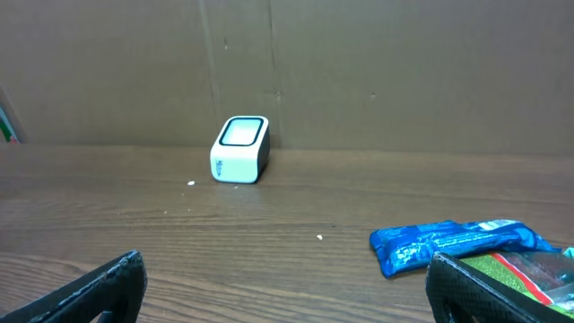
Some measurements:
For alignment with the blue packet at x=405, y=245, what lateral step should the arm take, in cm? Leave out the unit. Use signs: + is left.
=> -13.3
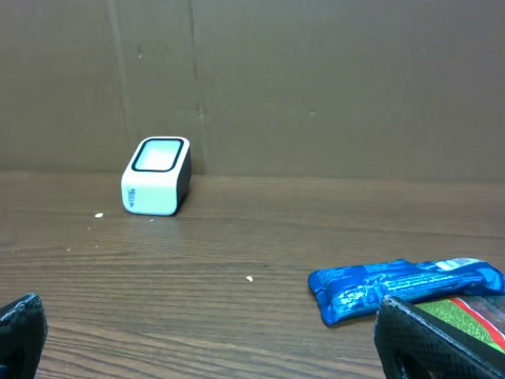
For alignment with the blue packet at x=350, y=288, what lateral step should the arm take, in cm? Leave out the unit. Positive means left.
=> -13.3
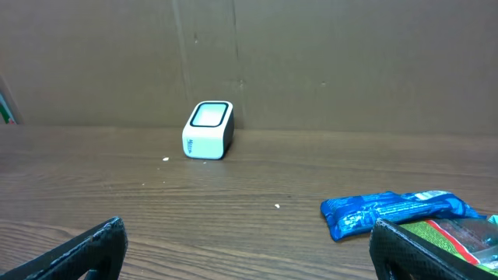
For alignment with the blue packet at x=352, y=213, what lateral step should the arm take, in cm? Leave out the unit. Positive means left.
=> -13.3
